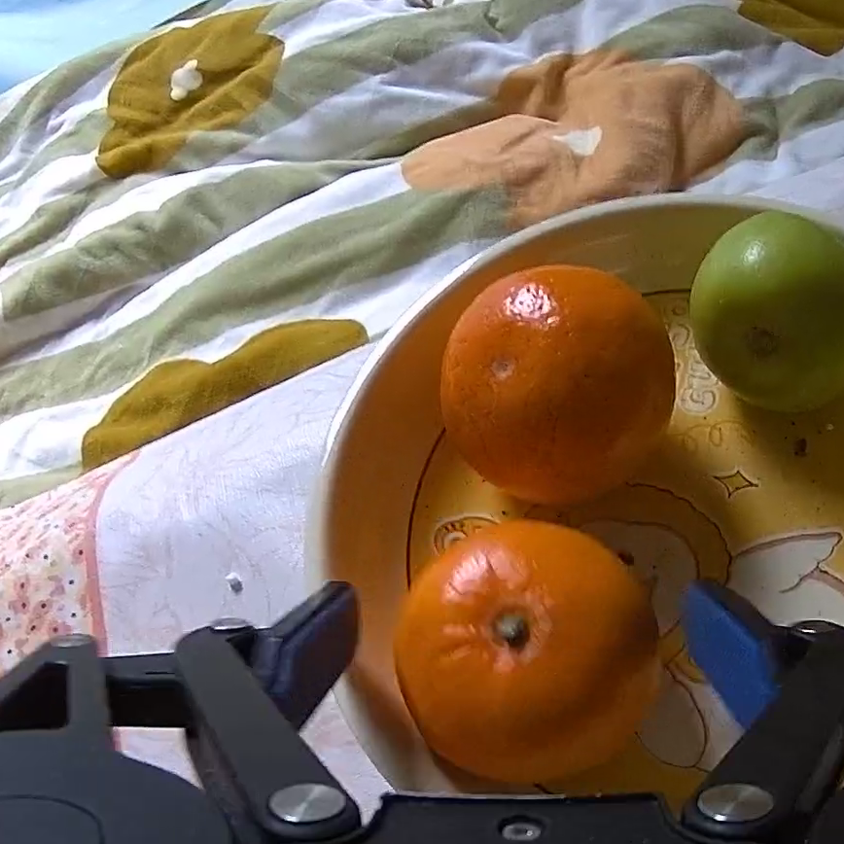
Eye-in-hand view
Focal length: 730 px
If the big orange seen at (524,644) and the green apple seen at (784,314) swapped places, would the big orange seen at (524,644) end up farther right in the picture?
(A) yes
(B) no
A
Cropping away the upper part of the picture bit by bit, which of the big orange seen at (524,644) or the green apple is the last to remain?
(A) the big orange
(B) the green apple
A
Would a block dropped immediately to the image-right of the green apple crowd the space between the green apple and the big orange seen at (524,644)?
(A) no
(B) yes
A
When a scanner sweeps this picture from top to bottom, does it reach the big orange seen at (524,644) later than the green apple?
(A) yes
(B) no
A
